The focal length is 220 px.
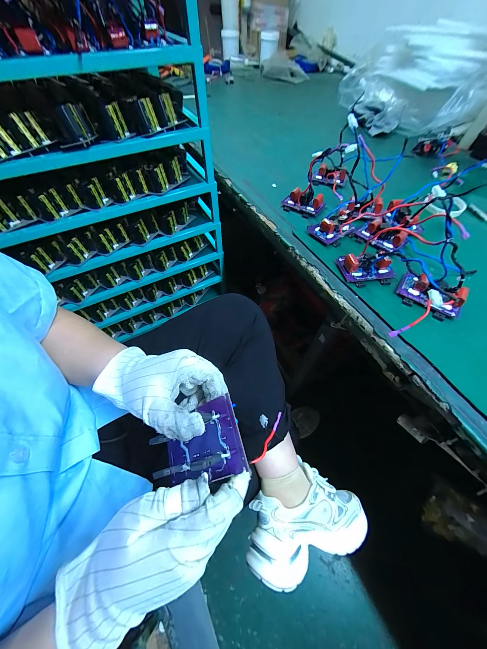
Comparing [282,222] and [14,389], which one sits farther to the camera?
[282,222]

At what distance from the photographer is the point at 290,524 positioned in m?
0.37

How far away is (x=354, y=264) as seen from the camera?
400mm

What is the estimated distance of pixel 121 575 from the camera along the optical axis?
150 mm

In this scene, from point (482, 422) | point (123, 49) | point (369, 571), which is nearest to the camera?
point (482, 422)

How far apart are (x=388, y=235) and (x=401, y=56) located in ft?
3.15

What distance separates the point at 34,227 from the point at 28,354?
48.8 centimetres

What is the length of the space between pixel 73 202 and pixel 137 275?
254mm

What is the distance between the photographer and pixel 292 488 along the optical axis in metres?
0.39

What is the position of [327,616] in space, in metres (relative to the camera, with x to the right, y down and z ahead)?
(0.251, 0.876, 0.663)

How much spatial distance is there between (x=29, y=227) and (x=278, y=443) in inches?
28.53

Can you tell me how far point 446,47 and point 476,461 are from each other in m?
1.20

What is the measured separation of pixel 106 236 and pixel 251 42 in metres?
2.05

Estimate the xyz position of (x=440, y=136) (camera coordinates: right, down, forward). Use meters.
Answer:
(0.637, -0.609, 0.714)

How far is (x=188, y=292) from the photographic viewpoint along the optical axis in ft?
2.93

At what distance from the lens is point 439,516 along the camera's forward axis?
75.5 cm

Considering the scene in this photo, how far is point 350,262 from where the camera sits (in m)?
0.41

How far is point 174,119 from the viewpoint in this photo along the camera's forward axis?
533 mm

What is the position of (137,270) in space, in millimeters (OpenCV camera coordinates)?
(-350, -178, 731)

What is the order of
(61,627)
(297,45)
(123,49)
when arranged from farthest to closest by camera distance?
1. (297,45)
2. (123,49)
3. (61,627)

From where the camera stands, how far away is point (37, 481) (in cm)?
19.2

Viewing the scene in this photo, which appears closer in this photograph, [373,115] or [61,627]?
[61,627]

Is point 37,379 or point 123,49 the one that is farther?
point 123,49
